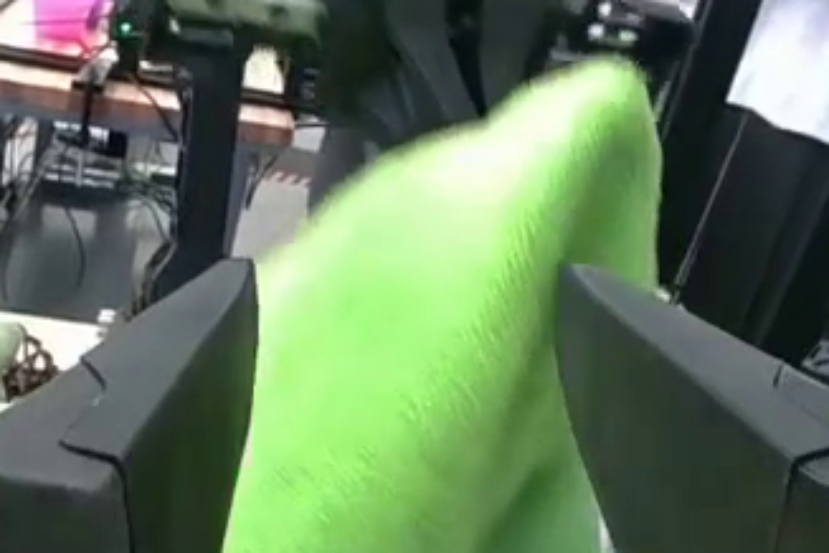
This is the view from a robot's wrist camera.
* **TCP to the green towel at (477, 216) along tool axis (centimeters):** 6
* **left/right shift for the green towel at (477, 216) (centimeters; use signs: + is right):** +2
